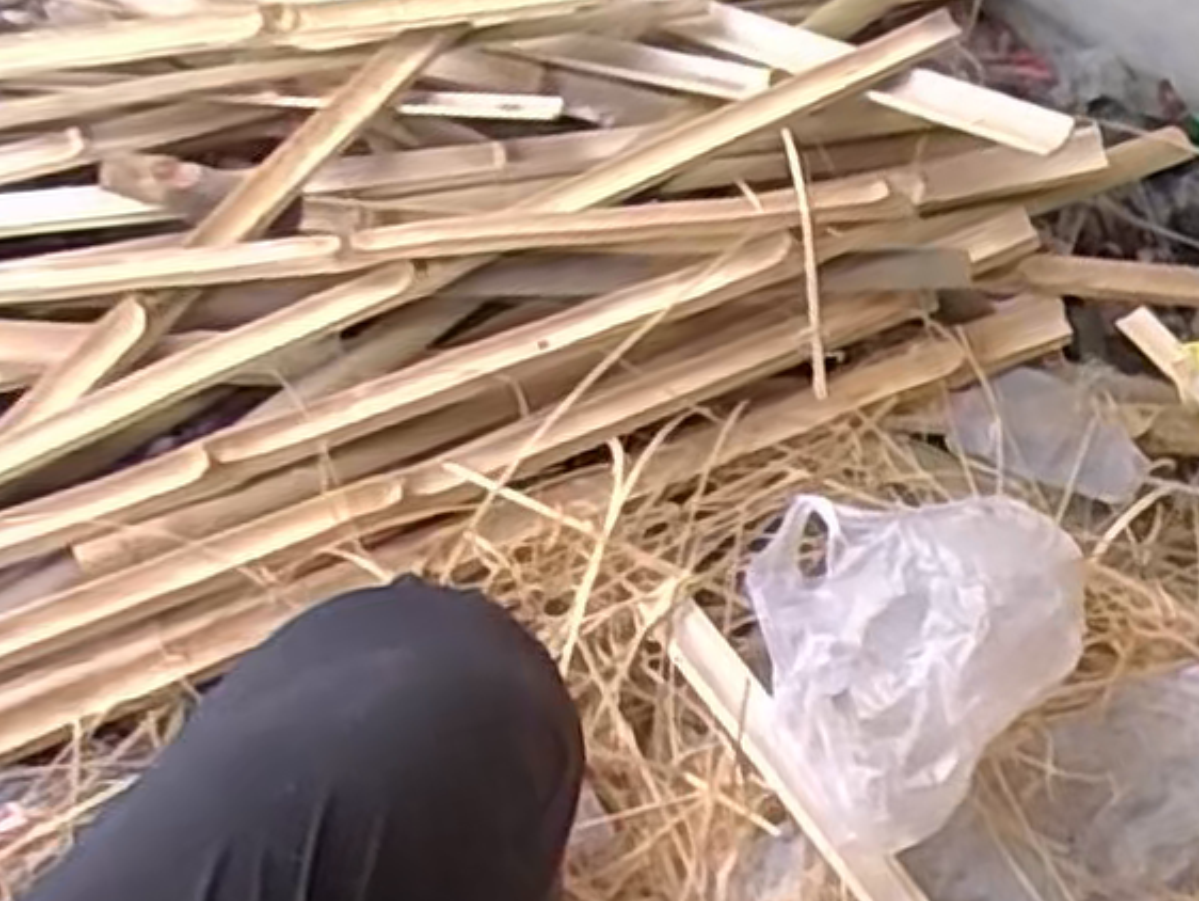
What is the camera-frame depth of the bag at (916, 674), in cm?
85.3
